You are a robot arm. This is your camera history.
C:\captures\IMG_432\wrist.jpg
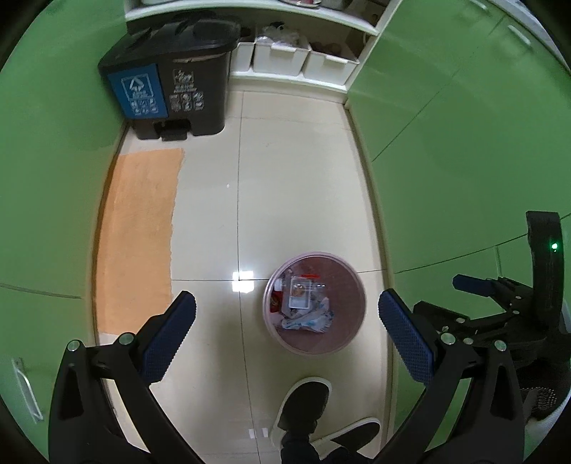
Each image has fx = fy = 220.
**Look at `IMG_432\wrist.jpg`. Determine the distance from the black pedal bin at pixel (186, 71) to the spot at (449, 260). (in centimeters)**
The distance is about 80.0 centimetres.

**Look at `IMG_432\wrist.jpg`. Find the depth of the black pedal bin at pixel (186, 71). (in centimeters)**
Looks like 41.4 centimetres.

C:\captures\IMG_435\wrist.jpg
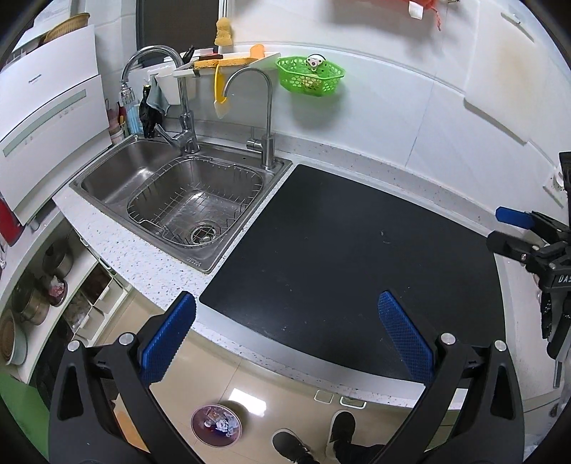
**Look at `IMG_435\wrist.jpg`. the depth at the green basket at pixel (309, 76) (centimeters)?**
About 36.8 centimetres.

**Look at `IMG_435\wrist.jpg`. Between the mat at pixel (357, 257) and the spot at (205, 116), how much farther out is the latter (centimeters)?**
by 26.5 centimetres

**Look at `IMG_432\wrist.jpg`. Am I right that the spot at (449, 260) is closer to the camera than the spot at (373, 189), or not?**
Yes

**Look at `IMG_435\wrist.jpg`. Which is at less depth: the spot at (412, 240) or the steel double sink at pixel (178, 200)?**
The spot at (412, 240), I think.

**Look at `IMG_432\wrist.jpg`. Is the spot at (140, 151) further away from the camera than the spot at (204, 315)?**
Yes

